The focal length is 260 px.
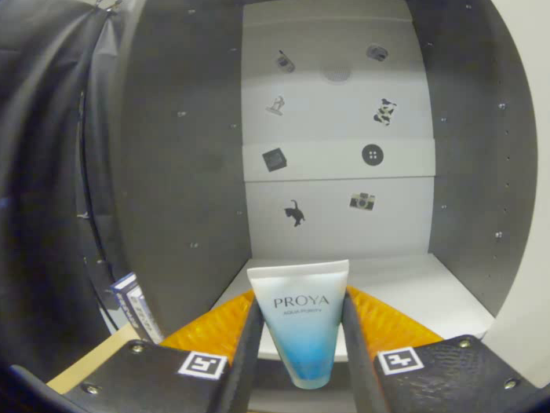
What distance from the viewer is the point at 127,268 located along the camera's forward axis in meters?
0.781

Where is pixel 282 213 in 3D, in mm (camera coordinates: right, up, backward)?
(14, -16, -466)

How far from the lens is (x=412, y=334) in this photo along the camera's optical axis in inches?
3.15

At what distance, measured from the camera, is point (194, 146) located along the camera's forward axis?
0.285 m

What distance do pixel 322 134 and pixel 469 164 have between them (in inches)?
9.79

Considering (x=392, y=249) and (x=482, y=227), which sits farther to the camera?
(x=392, y=249)

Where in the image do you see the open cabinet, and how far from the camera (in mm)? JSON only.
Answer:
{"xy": [460, 132], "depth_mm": 278}

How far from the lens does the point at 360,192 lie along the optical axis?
0.431m

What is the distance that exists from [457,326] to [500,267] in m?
0.090

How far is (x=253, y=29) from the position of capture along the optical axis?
0.396 metres

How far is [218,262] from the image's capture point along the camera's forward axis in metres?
0.348

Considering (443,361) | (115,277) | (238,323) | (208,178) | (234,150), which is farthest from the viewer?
(115,277)

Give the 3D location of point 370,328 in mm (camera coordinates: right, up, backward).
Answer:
(38, -59, -91)

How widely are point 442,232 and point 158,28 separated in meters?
0.510

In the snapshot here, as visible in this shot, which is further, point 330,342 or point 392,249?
point 392,249

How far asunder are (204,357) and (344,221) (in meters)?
0.406

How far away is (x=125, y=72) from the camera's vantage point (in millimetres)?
155

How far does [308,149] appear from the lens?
17.05 inches

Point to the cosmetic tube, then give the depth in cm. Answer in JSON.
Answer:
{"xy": [300, 325], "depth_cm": 12.0}
